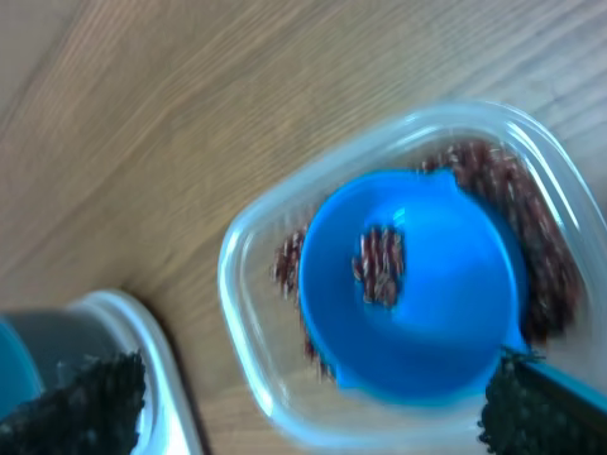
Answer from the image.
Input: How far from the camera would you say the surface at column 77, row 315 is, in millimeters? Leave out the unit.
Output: 330
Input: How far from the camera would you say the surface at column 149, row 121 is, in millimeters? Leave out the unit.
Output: 343
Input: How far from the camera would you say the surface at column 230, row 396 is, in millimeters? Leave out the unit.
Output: 314
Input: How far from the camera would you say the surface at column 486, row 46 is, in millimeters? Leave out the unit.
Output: 193
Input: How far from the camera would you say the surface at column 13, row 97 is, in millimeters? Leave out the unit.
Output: 479
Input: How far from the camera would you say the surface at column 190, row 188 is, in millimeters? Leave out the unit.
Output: 321
